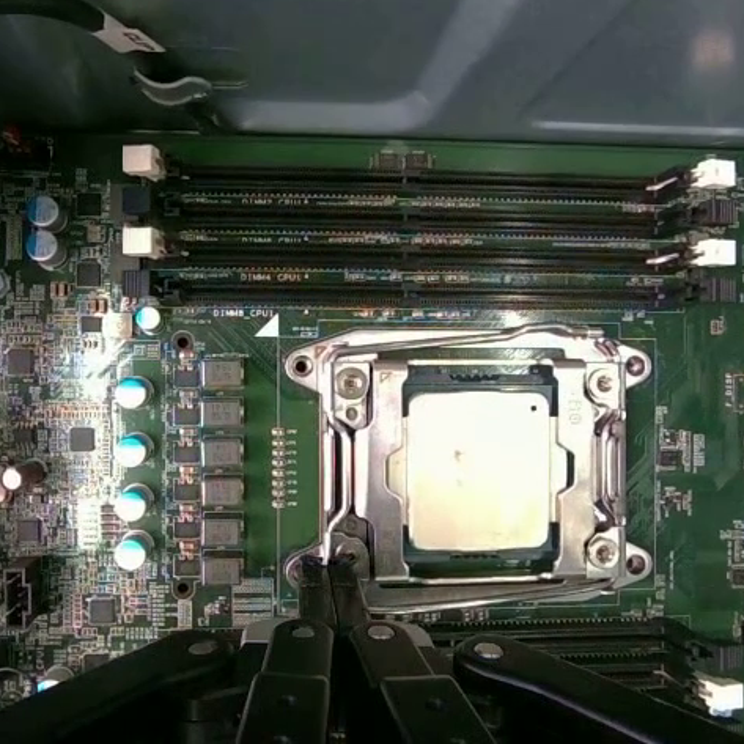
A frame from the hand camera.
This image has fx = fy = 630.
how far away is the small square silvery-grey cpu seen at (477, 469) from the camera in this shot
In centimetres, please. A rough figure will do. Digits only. 17
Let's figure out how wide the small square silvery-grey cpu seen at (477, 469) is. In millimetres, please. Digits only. 39
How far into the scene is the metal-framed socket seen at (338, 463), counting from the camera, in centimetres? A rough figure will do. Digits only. 17
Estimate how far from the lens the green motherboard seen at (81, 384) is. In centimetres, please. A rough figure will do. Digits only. 17
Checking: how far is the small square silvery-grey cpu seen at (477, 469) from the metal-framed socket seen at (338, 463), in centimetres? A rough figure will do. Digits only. 4
